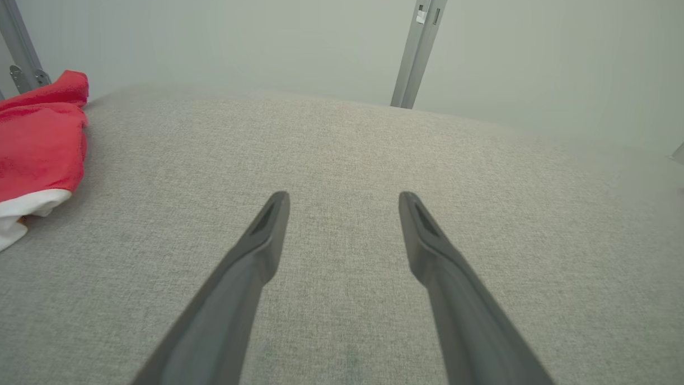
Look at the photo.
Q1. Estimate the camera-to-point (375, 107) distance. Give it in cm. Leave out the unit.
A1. 43.5

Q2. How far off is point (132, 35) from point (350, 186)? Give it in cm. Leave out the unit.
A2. 74.8

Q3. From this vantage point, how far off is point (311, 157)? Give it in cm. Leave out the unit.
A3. 28.4

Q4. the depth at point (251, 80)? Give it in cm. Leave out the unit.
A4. 71.4

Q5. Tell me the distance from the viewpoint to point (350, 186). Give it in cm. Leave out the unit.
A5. 25.8

